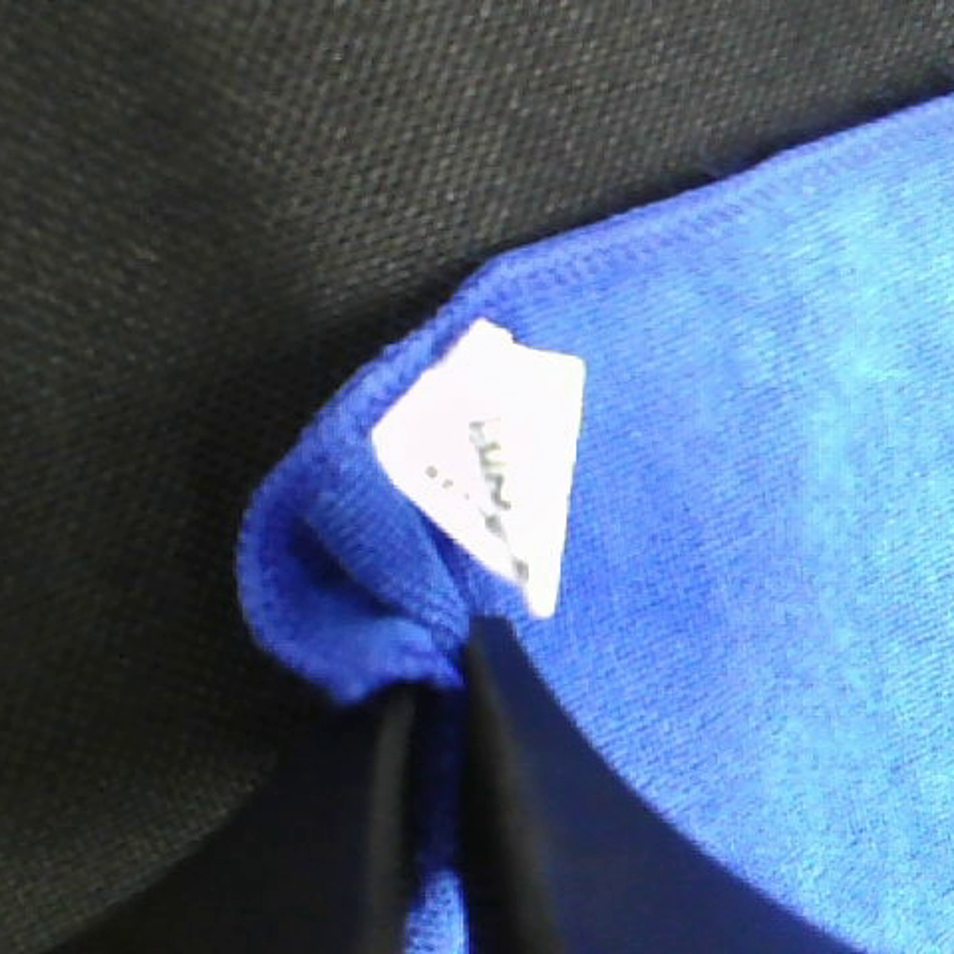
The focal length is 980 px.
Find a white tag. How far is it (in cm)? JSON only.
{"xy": [479, 442], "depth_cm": 11.3}
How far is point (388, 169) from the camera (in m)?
0.111
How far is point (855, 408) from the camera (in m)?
0.135
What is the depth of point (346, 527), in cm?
10.8
